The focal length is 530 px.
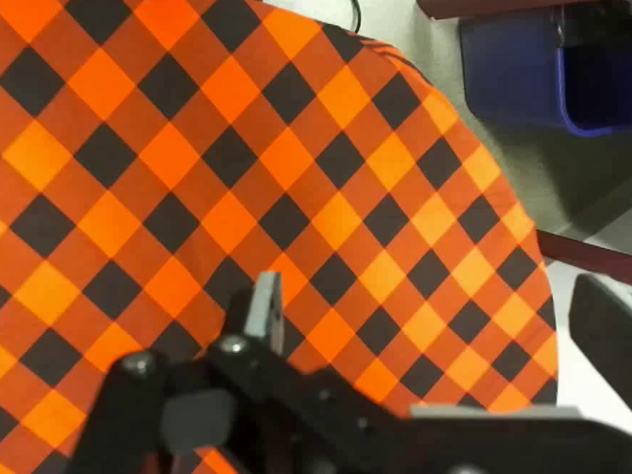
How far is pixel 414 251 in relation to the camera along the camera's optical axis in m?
0.580

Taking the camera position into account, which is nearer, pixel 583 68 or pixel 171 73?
pixel 171 73

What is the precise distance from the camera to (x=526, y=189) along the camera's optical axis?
5.159ft

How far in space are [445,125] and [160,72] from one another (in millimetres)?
290

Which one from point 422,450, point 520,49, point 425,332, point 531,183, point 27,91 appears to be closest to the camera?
point 422,450

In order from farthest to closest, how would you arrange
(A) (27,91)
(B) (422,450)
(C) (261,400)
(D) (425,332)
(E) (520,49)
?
(E) (520,49), (D) (425,332), (A) (27,91), (C) (261,400), (B) (422,450)

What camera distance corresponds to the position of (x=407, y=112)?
0.541 meters

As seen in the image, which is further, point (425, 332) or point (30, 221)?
point (425, 332)

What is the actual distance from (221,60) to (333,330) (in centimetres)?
29.3

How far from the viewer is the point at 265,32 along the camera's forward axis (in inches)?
19.10

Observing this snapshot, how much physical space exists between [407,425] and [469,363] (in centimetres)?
58.4

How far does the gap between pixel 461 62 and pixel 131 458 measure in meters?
1.572

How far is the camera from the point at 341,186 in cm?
53.6

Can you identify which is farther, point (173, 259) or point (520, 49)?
point (520, 49)

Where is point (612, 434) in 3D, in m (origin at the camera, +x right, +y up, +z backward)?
(0.052, -0.035, -0.092)

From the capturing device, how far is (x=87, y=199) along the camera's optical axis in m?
0.476

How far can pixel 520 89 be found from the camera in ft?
4.179

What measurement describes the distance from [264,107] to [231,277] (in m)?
0.167

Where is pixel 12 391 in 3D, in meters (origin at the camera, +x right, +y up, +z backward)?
(-0.272, -0.138, -0.479)

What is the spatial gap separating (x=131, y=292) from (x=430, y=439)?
454 mm

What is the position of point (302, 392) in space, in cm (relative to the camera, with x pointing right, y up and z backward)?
(-0.2, -2.8, -9.5)

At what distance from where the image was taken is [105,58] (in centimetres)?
45.8

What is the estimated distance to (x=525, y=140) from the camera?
60.46 inches
